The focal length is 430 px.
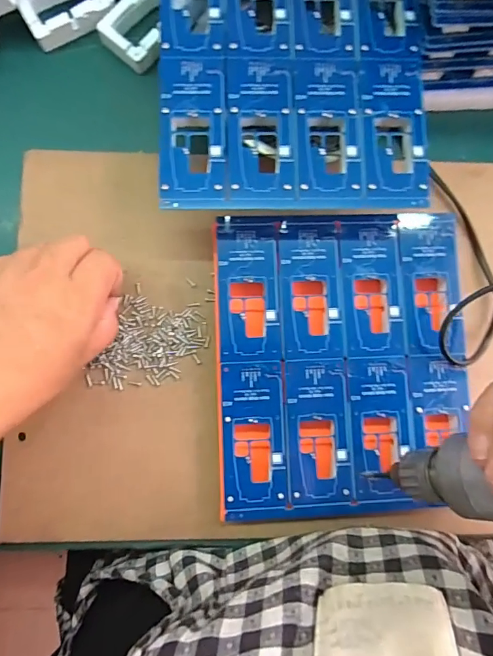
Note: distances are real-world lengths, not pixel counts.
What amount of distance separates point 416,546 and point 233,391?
13.2 cm

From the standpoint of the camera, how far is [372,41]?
0.855 feet

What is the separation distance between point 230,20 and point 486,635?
0.349m

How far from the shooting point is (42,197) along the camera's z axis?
0.992 ft

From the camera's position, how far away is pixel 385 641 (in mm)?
176

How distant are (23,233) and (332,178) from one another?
0.692 feet

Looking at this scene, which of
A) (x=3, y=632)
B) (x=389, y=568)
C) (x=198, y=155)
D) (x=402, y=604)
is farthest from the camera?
(x=3, y=632)

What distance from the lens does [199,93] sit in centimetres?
25.7

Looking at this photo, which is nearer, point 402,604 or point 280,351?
point 402,604

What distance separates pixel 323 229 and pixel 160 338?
13.1cm

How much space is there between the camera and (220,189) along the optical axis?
0.252m

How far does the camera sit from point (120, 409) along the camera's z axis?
29.0 centimetres

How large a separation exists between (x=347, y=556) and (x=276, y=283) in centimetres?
16.3

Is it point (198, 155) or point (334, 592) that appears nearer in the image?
point (334, 592)

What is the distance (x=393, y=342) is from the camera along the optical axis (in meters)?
0.279

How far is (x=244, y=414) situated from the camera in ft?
0.890

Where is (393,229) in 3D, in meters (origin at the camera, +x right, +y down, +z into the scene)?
(0.100, -0.066, 0.285)

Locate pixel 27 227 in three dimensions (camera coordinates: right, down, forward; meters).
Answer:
(-0.150, -0.069, 0.298)

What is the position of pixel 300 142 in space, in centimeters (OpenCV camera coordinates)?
(3.3, -11.3, 25.6)

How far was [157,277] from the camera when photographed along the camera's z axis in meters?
0.298

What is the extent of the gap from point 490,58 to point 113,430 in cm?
36.3

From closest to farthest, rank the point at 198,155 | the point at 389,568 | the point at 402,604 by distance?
1. the point at 402,604
2. the point at 389,568
3. the point at 198,155
